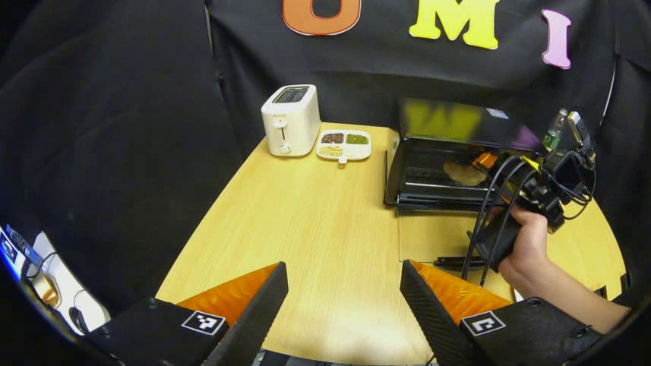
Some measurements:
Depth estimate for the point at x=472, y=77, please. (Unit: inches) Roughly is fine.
25 inches.
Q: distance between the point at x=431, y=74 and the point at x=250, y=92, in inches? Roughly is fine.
25 inches.
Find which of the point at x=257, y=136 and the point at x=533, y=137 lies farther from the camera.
The point at x=257, y=136.
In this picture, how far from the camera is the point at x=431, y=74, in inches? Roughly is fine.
26 inches.
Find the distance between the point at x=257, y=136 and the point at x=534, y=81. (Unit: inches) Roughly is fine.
43 inches.
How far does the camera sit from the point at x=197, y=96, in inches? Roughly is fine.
26 inches.
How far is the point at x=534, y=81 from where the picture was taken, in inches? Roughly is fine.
21 inches.
